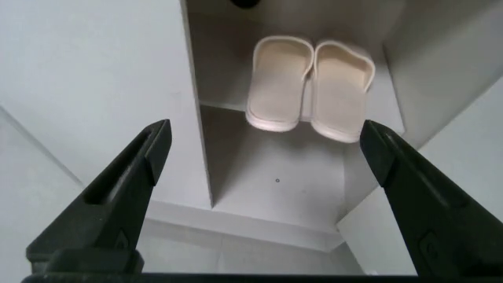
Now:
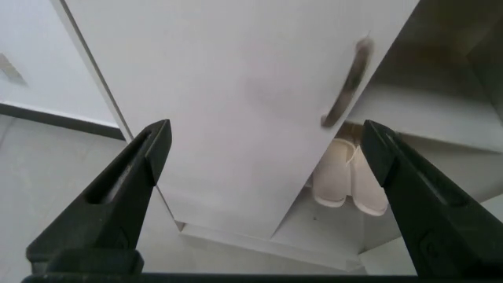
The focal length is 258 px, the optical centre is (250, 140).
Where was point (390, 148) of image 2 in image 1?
on the gripper
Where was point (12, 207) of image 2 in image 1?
out of view
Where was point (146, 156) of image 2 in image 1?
on the gripper
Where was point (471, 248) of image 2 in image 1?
on the gripper
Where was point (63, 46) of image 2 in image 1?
out of view
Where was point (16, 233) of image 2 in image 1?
out of view
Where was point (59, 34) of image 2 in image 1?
out of view
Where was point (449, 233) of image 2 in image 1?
on the gripper
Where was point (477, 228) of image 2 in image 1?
on the gripper
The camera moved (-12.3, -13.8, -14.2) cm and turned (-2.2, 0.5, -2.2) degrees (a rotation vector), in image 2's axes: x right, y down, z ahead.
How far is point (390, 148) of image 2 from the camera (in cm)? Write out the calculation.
Match in image 1: it moves with the camera, so can't triangulate
Depth ≈ 9.8 cm
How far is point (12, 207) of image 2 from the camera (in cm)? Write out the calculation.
Match in image 1: out of view, so can't triangulate
Depth ≈ 76.7 cm
